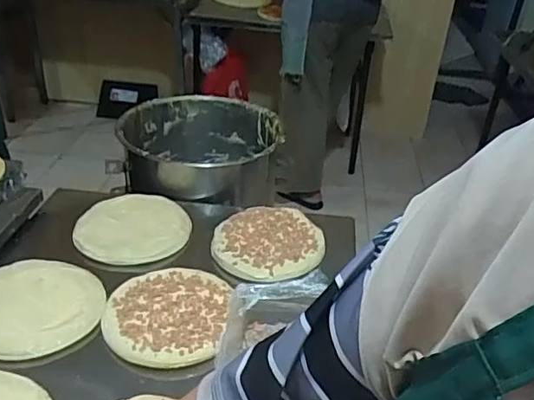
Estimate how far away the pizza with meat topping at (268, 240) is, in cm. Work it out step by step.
Opposite edges: (210, 245), (326, 245)
Actual size: about 20.4 cm
Apparent size = 326 - 210 = 116 px
Focal length: about 540 px
Distance from the camera = focal length * actual size / apparent size = 540 * 20.4 / 116 = 95.0 cm
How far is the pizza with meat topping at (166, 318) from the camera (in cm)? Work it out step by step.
Opposite edges: (102, 317), (227, 317)
Actual size: about 18.7 cm
Apparent size = 227 - 102 = 125 px
Distance from the camera = focal length * actual size / apparent size = 540 * 18.7 / 125 = 80.8 cm
